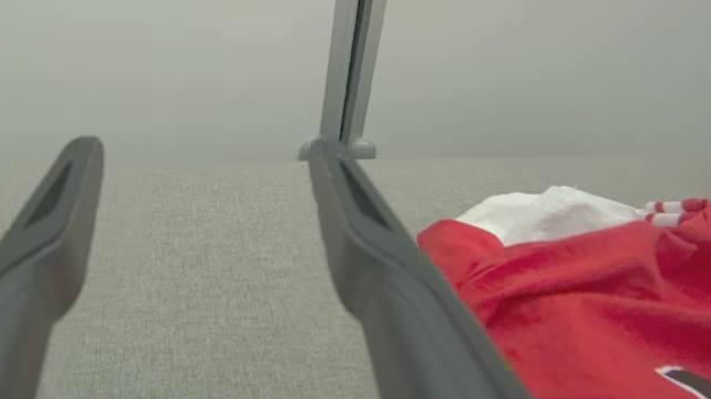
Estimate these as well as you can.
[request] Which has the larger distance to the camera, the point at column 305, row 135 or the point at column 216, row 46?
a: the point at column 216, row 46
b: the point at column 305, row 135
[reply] b
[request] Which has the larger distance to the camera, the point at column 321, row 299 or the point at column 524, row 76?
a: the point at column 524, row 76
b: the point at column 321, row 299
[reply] a
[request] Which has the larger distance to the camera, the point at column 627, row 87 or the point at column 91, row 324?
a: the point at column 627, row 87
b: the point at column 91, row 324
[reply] a
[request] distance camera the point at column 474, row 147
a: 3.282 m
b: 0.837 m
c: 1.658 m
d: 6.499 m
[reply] b
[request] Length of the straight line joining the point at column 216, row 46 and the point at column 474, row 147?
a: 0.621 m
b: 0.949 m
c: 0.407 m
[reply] c
